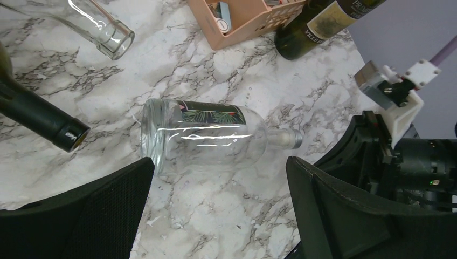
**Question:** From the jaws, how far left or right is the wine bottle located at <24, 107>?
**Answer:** 16.5 centimeters left.

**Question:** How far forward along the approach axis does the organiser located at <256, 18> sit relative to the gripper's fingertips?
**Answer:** 27.7 centimeters.

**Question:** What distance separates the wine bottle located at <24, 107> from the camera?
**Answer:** 19.4 centimeters.

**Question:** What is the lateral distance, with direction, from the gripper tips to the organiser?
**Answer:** 4.9 centimeters right.

